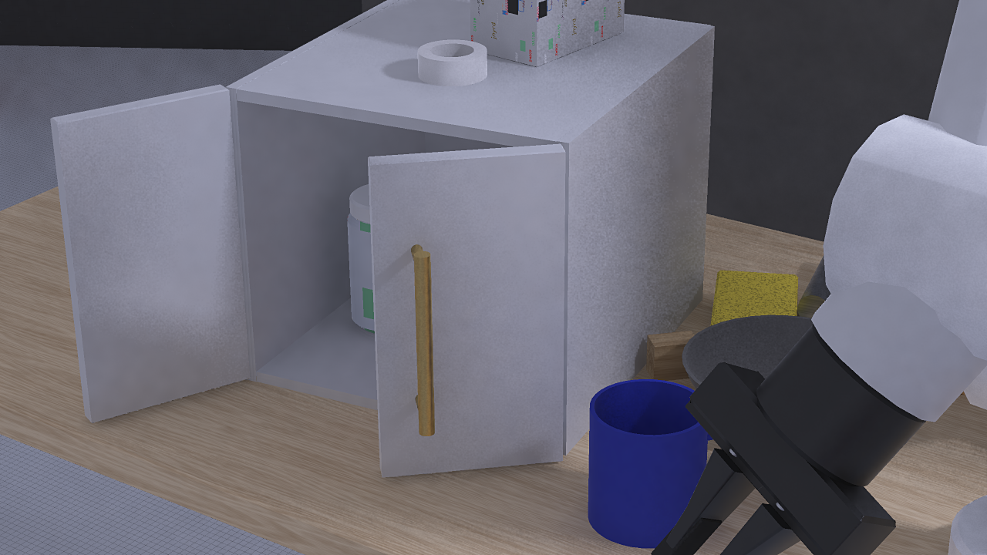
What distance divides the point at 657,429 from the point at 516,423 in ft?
0.33

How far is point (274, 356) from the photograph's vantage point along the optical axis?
4.736ft

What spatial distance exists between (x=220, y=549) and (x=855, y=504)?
1.96m

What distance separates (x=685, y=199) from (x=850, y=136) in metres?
0.45

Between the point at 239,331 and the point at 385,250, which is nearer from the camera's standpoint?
the point at 385,250

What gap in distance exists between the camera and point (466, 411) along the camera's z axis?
1278mm

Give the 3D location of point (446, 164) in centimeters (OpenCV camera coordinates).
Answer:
(-3.1, -7.4, 119.8)

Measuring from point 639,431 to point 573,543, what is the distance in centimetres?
9.6

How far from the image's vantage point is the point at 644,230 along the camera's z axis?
1386 mm

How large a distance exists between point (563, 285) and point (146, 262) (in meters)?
0.32

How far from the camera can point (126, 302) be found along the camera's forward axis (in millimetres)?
1342

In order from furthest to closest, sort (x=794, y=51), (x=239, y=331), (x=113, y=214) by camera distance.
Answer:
(x=794, y=51)
(x=239, y=331)
(x=113, y=214)

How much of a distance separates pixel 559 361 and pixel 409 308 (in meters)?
0.12

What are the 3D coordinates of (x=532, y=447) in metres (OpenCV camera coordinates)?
(0.028, 0.120, 1.299)

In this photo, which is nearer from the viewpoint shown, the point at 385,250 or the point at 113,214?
the point at 385,250

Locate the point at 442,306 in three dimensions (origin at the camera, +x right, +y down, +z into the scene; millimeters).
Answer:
(-35, 20, 1241)

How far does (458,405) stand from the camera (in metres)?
1.27

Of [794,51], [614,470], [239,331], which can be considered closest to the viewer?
[614,470]

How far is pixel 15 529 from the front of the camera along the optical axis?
2.69 metres

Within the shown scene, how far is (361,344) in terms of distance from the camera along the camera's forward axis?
4.800 ft

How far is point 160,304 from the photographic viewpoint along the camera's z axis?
4.455 feet

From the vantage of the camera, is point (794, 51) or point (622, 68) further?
point (794, 51)

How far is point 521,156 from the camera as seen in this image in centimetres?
120.4
